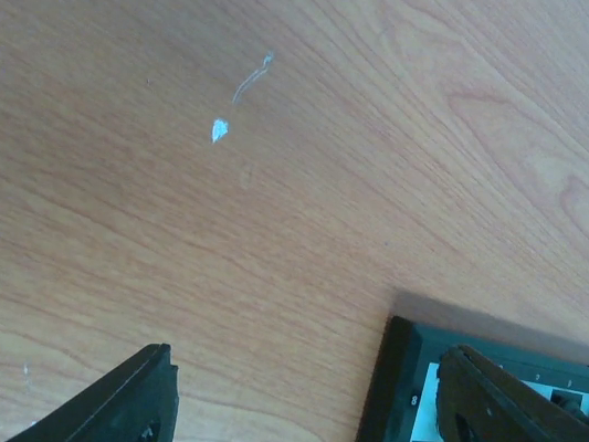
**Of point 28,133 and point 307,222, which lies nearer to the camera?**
Point 28,133, by the look of it.

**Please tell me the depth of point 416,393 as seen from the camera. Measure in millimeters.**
The camera is 178mm from point 416,393.

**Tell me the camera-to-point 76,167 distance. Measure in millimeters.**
Its depth is about 130mm.

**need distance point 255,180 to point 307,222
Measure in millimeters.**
It comes to 27mm.

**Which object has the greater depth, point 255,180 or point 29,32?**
Point 255,180, it's more distant.

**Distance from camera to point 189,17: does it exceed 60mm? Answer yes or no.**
yes

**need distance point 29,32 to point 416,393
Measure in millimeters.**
Roughly 186mm in a straight line.

